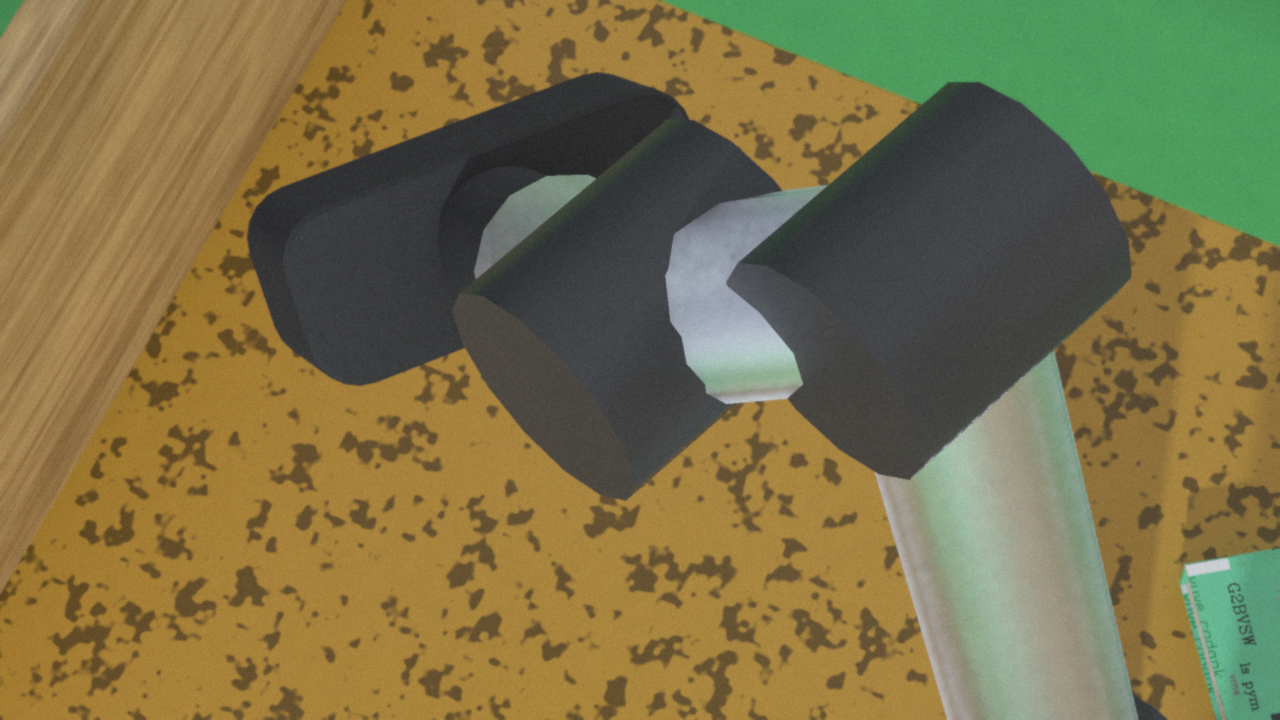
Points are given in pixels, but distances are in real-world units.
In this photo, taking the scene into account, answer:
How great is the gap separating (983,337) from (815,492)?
0.501 meters

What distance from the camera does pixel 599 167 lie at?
3.859 ft

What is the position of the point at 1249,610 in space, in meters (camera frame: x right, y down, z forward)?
(0.223, 0.092, 1.432)

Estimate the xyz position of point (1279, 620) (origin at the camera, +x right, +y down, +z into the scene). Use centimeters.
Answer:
(23.4, 9.5, 143.0)

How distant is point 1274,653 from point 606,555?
0.816 feet

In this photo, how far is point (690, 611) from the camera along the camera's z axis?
4.759ft

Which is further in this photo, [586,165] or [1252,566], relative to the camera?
[1252,566]

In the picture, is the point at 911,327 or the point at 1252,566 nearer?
the point at 911,327

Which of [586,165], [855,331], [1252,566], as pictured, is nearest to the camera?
[855,331]

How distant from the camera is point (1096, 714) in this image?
1.120 m

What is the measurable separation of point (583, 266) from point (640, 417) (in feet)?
0.138

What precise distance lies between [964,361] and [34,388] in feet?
1.707

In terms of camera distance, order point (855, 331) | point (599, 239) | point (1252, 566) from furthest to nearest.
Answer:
point (1252, 566)
point (599, 239)
point (855, 331)

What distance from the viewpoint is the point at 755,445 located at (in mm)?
1481

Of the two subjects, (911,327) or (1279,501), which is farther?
(1279,501)

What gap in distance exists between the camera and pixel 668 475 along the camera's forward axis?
4.840ft

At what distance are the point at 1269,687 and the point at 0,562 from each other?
466 millimetres

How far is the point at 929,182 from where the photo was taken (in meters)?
0.979

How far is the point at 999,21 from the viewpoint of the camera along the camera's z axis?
2.629 metres

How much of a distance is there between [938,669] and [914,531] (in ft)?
0.249

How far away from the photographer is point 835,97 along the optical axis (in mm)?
1549

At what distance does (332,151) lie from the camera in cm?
153.8

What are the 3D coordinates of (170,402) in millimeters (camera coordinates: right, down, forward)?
(-179, 16, 1489)
